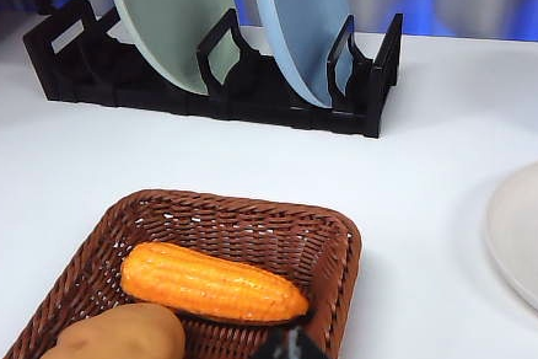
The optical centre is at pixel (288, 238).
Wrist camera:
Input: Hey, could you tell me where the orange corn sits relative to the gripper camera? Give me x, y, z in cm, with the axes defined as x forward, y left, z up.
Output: (37.3, 5.3, -3.2)
